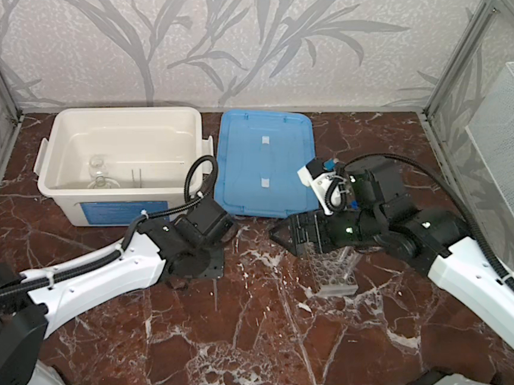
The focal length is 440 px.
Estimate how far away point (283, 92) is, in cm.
123.2
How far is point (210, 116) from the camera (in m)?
1.229
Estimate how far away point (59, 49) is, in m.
1.122
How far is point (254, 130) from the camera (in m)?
1.196
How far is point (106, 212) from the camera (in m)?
0.948
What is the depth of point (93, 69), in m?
1.176
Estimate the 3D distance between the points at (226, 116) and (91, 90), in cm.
38.5
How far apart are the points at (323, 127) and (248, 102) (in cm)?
22.4
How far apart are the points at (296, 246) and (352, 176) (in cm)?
13.8
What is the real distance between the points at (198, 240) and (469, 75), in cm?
89.4
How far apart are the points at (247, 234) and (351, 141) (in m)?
0.409
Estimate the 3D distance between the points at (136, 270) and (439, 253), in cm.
36.5
